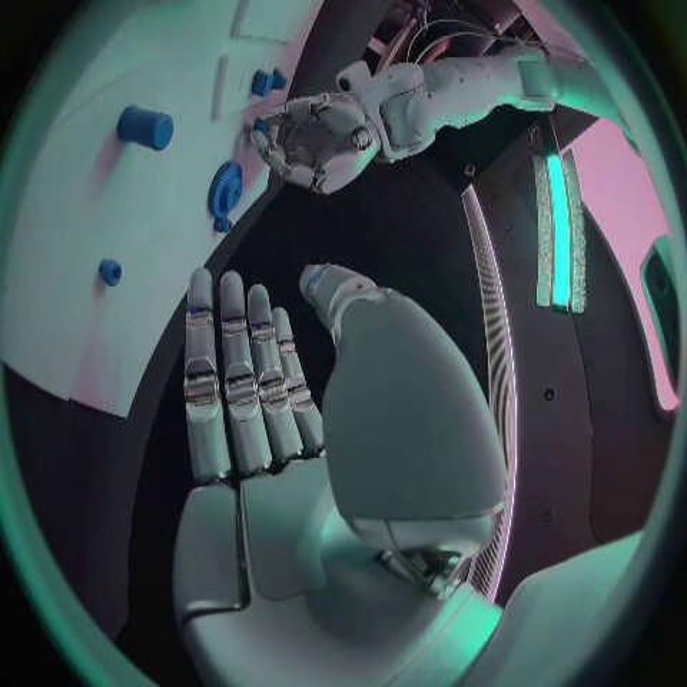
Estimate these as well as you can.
> What distance separates the spot at (196, 265) from the camera?
~21.3cm
> What's the distance from my viewpoint to the spot at (166, 305)?
~17.4cm
> whats closer to the camera the spot at (196, 219) or the spot at (181, 296)
the spot at (196, 219)
